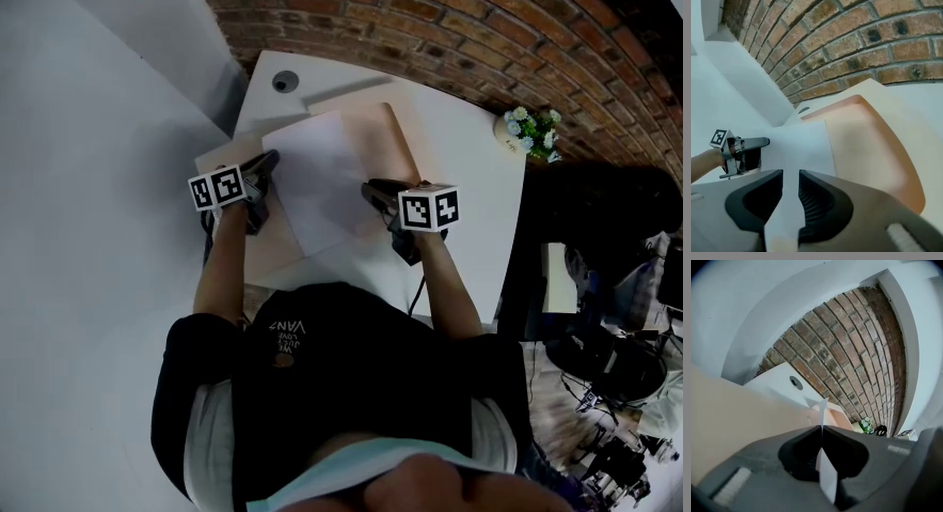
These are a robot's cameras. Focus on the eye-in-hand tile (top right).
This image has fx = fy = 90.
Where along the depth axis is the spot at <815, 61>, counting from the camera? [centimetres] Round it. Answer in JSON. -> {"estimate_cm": 30}
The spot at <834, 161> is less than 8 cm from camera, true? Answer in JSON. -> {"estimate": false}
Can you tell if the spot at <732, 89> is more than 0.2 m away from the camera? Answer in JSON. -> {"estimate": true}
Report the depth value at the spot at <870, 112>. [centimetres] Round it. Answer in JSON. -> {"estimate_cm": 22}
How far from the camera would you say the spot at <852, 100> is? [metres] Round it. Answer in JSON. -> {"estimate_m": 0.26}
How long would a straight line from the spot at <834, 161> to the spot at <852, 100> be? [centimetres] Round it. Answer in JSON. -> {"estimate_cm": 16}
